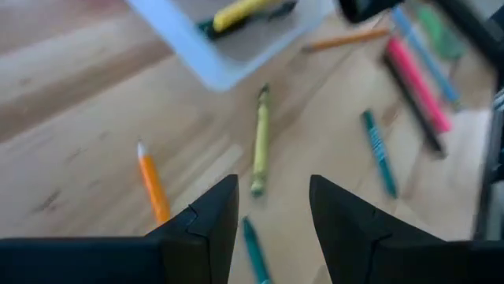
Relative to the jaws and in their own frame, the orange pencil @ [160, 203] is 3 inches left, 1 inch down and 1 inch forward.
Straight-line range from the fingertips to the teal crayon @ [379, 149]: 8 inches.
